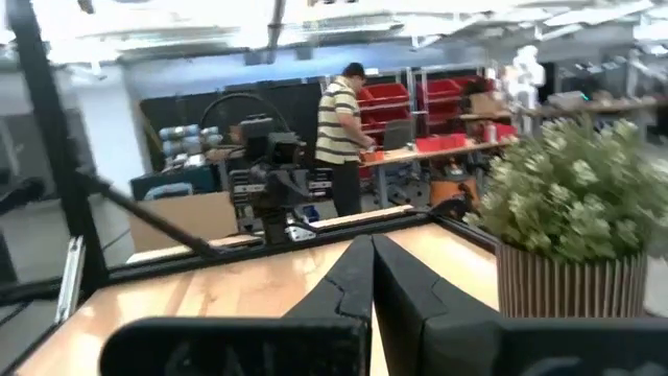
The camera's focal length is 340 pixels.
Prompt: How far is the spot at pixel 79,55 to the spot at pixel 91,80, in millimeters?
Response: Around 264 millimeters.

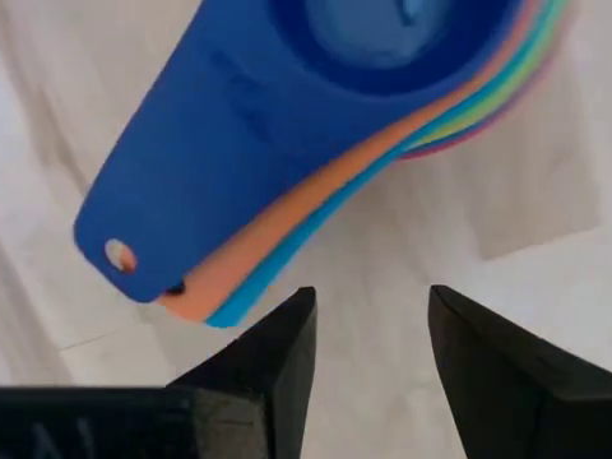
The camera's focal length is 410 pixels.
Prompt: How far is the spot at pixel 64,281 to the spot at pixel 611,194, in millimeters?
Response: Around 221 millimeters.

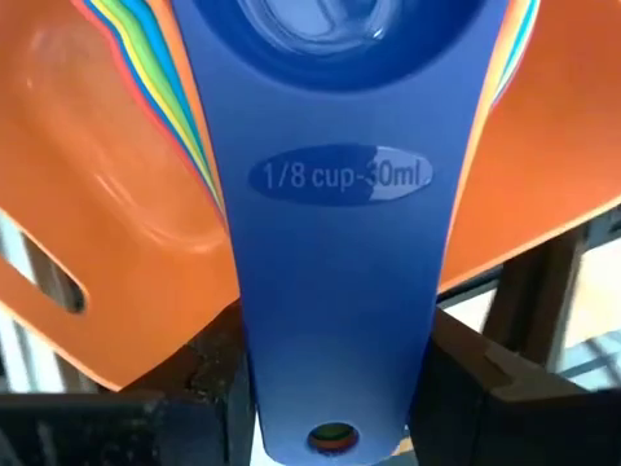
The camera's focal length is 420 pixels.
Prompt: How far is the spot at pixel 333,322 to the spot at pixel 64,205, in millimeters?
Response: Around 133 millimeters.

